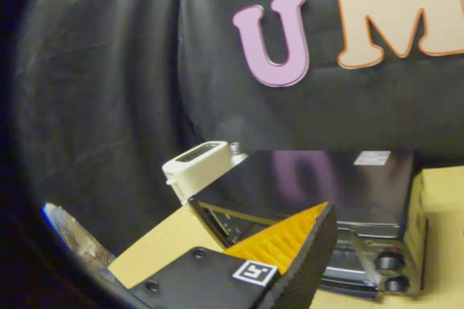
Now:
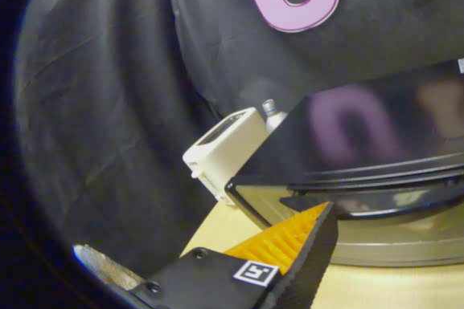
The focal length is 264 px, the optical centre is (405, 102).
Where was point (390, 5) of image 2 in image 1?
[347, 82]
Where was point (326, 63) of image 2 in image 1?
[290, 118]
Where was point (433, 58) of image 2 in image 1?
[378, 134]
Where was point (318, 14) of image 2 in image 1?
[290, 77]
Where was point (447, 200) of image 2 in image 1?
hidden
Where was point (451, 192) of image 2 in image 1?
hidden
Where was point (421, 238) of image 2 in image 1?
hidden
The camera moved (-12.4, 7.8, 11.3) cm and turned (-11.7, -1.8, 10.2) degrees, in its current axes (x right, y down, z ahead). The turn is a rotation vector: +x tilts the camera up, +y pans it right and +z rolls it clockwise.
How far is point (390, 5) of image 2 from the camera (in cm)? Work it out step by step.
Match in image 1: (347, 82)
Lens distortion: too large to triangulate
Depth by eye ~ 56.0 cm
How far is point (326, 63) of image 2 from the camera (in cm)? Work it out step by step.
Match in image 1: (290, 118)
Lens distortion: too large to triangulate
Depth by eye ~ 65.7 cm
